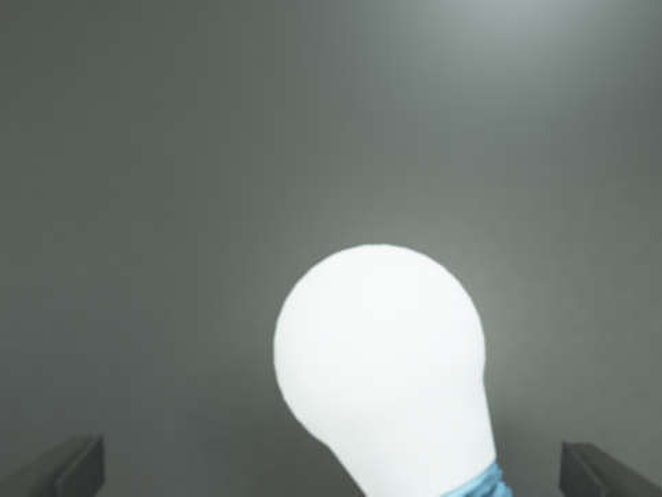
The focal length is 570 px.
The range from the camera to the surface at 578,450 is 10.5 cm.
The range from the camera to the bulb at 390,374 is 9.8 cm.
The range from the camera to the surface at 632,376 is 13.2 cm.
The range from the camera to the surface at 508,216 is 14.1 cm.
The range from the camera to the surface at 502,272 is 14.0 cm.
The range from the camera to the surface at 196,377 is 14.7 cm.
